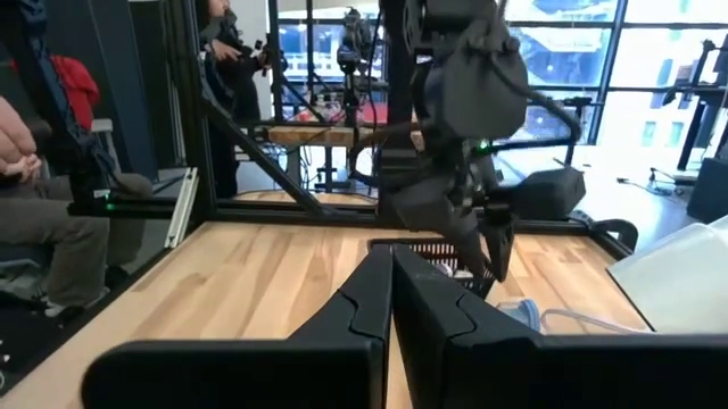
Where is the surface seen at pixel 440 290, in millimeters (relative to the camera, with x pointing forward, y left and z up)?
(76, -16, -18)

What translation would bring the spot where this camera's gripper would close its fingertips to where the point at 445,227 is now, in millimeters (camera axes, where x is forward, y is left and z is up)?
(205, -60, -4)

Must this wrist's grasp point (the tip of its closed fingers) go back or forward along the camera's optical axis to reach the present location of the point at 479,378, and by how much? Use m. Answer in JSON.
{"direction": "back", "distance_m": 0.058}

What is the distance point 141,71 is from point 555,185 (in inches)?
145.78

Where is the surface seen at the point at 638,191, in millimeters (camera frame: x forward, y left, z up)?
(3426, -2592, 89)

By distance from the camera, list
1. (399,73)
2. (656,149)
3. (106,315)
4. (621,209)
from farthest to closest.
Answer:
(656,149) > (621,209) > (399,73) > (106,315)

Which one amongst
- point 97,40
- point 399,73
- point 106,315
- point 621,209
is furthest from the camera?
point 621,209

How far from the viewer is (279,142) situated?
1687 millimetres

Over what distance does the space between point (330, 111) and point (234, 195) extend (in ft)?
4.01

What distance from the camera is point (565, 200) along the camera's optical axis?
10.91 inches

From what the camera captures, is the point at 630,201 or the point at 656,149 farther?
the point at 656,149

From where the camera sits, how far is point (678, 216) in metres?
2.88

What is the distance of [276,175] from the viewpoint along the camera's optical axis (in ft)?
2.23

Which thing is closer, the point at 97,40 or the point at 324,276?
the point at 324,276

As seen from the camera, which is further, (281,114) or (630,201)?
(630,201)

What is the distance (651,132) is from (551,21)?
159.2 centimetres

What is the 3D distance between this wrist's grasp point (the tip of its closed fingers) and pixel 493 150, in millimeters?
244

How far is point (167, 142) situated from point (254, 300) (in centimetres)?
340.3

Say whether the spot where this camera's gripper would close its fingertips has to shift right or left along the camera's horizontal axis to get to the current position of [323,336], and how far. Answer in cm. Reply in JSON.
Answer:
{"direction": "left", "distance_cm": 1.7}

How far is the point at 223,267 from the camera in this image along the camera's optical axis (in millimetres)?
555

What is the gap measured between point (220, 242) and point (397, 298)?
1.961 feet

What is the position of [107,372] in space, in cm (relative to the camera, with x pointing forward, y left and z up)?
(3.3, 2.3, -1.6)

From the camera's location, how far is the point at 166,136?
11.032 ft

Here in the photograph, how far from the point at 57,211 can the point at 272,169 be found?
3.231ft

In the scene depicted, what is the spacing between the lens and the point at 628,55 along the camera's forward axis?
376.0cm

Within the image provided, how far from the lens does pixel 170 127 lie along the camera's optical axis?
3339 mm

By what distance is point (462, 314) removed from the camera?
0.07 metres
